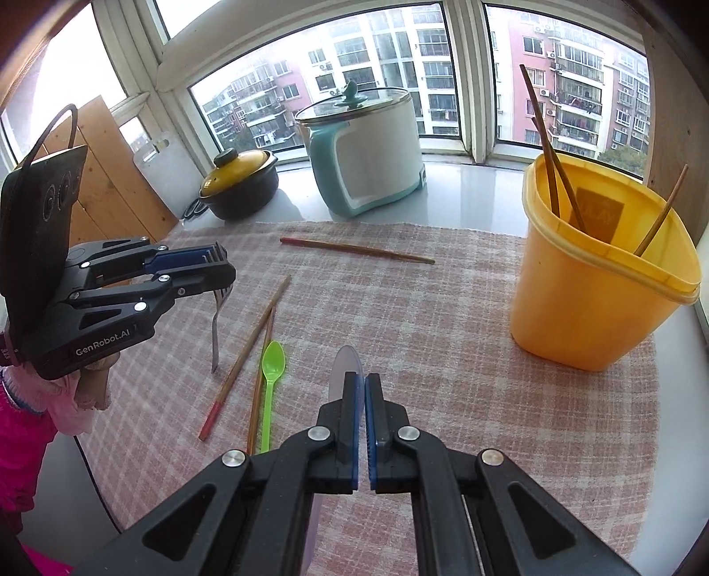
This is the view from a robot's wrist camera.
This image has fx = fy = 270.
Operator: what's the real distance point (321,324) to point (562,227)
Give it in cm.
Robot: 23.2
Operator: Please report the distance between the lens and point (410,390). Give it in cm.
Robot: 21.9
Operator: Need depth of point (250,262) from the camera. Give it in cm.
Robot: 37.2
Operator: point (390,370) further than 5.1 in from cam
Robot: yes
